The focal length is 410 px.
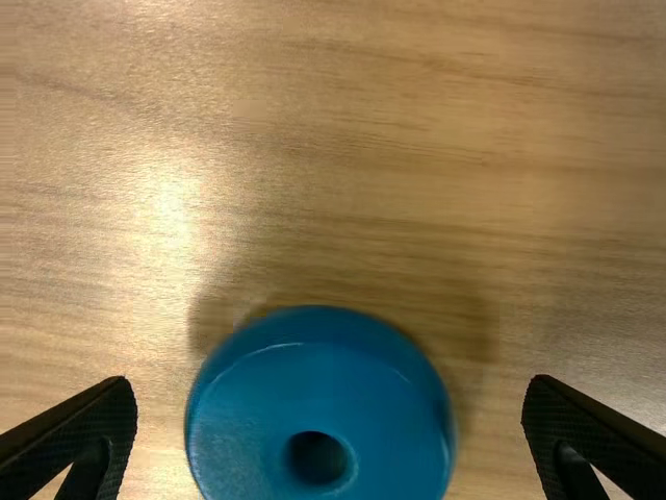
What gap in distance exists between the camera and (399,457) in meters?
0.092

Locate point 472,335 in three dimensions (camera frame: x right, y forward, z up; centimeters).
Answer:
(3.8, 10.4, -2.2)

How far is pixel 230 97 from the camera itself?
0.095 m

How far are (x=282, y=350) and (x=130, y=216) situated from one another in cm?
5.4

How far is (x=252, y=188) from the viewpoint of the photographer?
0.100m

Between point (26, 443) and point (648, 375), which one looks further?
point (648, 375)

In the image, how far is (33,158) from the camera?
0.339 feet

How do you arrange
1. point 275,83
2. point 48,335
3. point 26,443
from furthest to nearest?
point 48,335, point 275,83, point 26,443

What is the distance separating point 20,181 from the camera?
10.6 cm

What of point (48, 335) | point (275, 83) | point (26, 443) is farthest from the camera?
point (48, 335)

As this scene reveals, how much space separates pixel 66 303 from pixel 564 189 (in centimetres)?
13.4

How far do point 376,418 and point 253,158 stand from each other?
6.7 cm

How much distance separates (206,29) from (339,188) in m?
0.047

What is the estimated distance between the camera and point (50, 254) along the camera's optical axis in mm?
110

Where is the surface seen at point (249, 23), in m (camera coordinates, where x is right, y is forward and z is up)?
(-0.017, 0.090, 0.051)

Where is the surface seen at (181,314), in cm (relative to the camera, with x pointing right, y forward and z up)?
(-4.0, 11.1, -1.7)

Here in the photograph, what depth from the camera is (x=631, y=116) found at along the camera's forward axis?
3.45 inches

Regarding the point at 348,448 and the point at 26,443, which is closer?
the point at 26,443

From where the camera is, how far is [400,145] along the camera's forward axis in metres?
0.094

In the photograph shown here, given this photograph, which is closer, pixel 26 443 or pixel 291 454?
pixel 26 443

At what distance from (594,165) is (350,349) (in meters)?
0.069

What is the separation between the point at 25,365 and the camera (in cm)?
12.1

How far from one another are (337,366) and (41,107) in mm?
96
